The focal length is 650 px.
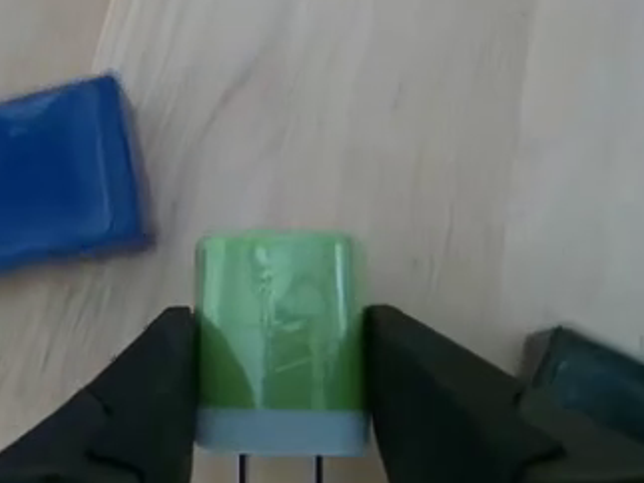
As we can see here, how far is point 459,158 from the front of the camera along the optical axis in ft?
0.399

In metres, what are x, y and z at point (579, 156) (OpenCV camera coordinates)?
(0.045, -0.015, 0.123)

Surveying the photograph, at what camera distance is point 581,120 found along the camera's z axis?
124mm

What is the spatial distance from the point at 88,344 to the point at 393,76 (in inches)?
2.95

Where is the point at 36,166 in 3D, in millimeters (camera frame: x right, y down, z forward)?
(-48, -13, 104)

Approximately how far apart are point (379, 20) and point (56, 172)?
0.066 m

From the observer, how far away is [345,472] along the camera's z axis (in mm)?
114

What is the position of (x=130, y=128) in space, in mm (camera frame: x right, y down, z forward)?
(-35, -20, 112)

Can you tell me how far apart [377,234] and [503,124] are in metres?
0.030

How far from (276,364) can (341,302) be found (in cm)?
1.4

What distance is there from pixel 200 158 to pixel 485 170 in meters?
0.052

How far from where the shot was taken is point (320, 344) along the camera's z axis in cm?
10.0

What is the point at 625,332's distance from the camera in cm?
12.0

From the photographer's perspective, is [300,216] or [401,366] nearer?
[401,366]

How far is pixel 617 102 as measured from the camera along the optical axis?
125 millimetres

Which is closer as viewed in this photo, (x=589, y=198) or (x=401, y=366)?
(x=401, y=366)

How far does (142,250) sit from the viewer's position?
0.378 feet

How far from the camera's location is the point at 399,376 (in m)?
0.090

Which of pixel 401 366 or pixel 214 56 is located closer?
pixel 401 366

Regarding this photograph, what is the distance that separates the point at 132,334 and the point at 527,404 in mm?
69

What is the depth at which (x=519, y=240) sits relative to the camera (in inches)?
4.75
